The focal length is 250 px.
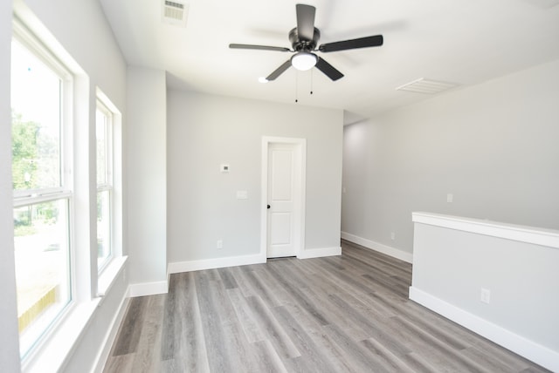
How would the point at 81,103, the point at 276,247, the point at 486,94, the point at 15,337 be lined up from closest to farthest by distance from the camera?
the point at 15,337
the point at 81,103
the point at 486,94
the point at 276,247

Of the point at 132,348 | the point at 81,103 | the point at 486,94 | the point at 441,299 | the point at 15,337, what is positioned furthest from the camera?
the point at 486,94

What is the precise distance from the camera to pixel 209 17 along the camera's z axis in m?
2.08

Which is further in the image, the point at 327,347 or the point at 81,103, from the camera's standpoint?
the point at 327,347

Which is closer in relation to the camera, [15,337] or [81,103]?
[15,337]

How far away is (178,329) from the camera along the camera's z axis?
94.8 inches

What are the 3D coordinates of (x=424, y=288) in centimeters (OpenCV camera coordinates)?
(170, 119, 294)

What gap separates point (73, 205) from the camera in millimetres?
1683

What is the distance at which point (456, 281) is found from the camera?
2629mm

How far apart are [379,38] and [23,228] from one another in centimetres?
246

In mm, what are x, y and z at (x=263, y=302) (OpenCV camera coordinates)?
(-190, 1368, 2957)

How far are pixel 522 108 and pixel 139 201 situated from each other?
475 cm

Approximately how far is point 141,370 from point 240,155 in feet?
9.71

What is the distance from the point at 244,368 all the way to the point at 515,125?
13.0ft

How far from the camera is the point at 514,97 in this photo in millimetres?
3059

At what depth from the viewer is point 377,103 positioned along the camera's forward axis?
4352 mm

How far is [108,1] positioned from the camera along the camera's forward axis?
1904mm

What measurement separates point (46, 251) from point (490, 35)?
3712mm

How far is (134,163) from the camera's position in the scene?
9.98 feet

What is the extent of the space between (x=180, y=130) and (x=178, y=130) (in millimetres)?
24

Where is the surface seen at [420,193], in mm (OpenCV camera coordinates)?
(2387, 111, 4266)

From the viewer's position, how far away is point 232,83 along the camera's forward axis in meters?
3.46

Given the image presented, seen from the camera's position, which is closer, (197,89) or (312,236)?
(197,89)
